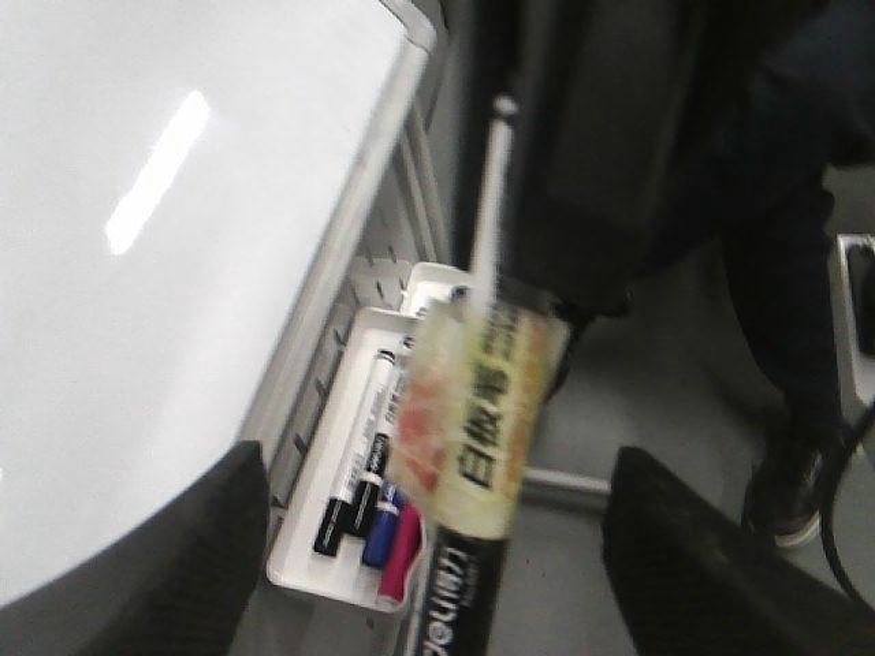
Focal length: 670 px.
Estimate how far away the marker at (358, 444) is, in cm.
45.6
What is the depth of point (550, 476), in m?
1.234
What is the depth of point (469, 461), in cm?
11.6
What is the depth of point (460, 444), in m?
0.117
